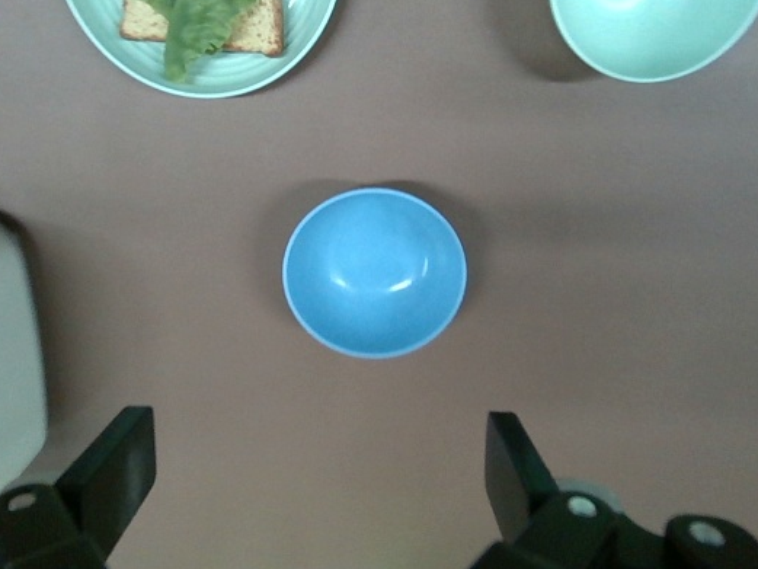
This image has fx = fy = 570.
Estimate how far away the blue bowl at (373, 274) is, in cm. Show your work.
True span ≈ 13.6 cm
Opposite edges: (282, 272), (466, 272)
Span in the image = 466 - 282 = 184 px
Distance from the camera = focal length · true span / span in the image = 570 · 13.6 / 184 = 42.1 cm
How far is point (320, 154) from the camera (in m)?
0.45
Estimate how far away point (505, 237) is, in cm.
46.0
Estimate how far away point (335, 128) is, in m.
0.44
